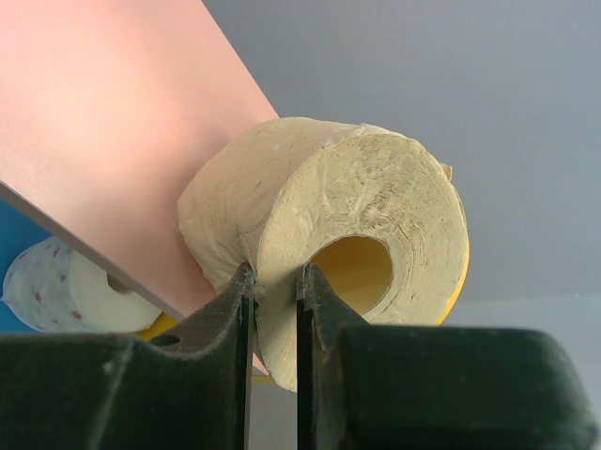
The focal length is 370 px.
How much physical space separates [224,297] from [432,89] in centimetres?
40.1

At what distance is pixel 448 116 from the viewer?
436mm

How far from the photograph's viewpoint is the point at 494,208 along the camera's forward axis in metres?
0.510

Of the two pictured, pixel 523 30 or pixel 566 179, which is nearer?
pixel 523 30

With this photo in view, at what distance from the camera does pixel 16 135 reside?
149 mm

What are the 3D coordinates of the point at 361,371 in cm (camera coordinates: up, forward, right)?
(-1.2, 3.1, 0.5)

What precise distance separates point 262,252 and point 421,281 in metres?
0.080

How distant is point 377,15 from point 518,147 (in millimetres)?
229

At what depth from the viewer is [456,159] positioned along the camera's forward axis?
0.470 metres

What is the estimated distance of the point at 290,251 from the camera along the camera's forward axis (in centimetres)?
13.2

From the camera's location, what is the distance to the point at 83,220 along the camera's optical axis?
166 millimetres

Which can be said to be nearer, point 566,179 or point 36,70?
point 36,70

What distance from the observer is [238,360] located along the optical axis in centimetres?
8.0

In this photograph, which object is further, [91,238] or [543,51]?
[543,51]

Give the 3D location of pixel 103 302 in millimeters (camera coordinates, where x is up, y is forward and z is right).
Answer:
(-63, 314, -169)

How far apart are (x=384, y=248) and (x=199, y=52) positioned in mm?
195

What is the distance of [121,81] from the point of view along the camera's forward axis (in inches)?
7.76

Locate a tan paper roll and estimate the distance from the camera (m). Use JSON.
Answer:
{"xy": [376, 216], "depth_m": 0.146}
